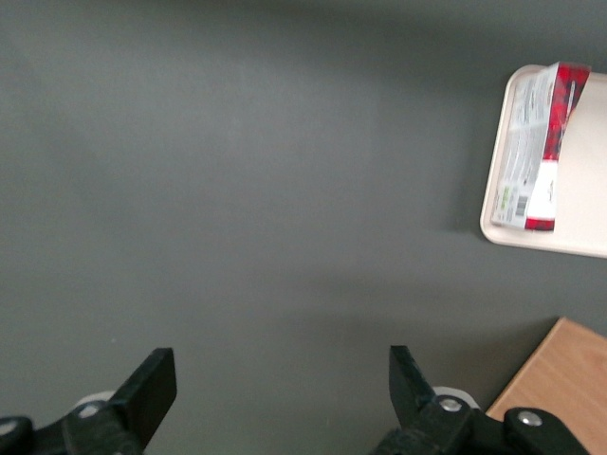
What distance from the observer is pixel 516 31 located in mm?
535

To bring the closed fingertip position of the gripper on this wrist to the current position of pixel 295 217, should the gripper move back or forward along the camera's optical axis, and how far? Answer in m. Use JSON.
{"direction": "forward", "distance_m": 0.417}

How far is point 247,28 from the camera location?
538 mm

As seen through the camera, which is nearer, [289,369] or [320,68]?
[320,68]

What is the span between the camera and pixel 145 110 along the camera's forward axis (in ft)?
1.828

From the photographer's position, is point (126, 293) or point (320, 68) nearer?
point (320, 68)

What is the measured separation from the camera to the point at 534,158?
1.584 ft

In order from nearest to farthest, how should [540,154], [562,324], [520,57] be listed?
[540,154] < [520,57] < [562,324]

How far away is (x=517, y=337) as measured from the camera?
0.607 metres

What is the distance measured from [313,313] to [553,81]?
46.1 centimetres

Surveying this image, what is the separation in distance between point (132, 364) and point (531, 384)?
651 millimetres

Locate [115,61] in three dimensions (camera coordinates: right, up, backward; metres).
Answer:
(-0.286, 0.256, -0.546)

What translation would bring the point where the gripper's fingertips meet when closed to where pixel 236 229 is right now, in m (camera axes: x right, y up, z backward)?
(-0.098, 0.057, -0.421)

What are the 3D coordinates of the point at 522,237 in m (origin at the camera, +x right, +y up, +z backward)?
(0.341, -0.008, -0.577)

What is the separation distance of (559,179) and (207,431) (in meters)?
0.714

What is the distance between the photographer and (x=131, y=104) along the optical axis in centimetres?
55.6

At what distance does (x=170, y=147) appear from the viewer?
56.6cm

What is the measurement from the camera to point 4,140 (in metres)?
0.566

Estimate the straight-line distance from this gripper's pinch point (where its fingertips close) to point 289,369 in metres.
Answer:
0.490

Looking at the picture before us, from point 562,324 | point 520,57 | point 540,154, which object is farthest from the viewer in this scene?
point 562,324

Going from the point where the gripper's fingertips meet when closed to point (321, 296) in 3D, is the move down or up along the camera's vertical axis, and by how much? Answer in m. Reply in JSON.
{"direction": "down", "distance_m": 0.051}

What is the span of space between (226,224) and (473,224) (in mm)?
391

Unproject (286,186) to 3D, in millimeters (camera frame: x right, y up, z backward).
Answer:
(-30, 72, -573)

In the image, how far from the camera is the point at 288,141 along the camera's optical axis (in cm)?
56.2

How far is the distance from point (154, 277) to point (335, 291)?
0.971ft

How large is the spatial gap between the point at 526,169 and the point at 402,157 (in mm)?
168

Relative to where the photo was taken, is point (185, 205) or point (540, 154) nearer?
point (540, 154)
